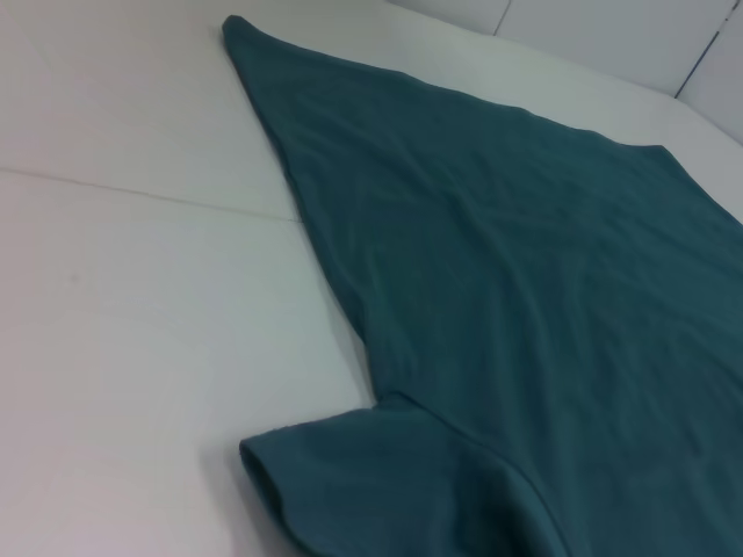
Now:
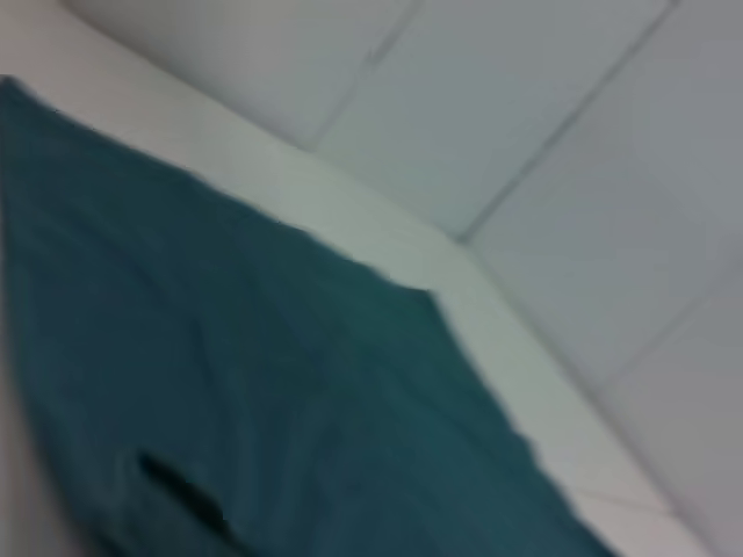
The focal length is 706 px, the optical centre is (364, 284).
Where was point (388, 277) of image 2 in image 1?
[613, 139]
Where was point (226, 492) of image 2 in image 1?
[520, 332]
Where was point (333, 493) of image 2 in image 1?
[616, 331]
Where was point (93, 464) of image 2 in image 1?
[406, 315]
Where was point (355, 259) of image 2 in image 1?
[575, 127]
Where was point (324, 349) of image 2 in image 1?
[569, 211]
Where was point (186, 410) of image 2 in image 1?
[464, 270]
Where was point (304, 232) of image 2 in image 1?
[520, 109]
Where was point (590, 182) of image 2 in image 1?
out of view
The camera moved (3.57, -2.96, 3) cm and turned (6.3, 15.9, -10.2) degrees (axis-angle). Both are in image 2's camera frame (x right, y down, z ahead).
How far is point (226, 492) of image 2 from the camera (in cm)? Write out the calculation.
Match in image 1: (520, 332)
Lens distortion: small
Without the rotation = (520, 332) rotated by (-6.3, -15.9, 10.2) degrees = (305, 419)
Shift in x = 305 − 226 = 79 px
Pixels from centre = 305 − 364 = -59 px
Depth = (focal length × move right − pixels from centre × move ahead) ÷ shift = (706 × 3.57 − (-59) × 3) ÷ 79 = (2520.42 − (-177)) ÷ 79 = 2697.42 ÷ 79 = 34.1 cm
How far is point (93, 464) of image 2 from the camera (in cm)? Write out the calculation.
Match in image 1: (406, 315)
Lens distortion: small
Without the rotation = (406, 315) rotated by (-6.3, -15.9, 10.2) degrees = (194, 385)
Shift in x = 194 − 93 = 101 px
Pixels from centre = 194 − 364 = -170 px
Depth = (focal length × move right − pixels from centre × move ahead) ÷ shift = (706 × 3.57 − (-170) × 3) ÷ 101 = (2520.42 − (-510)) ÷ 101 = 3030.42 ÷ 101 = 30.0 cm
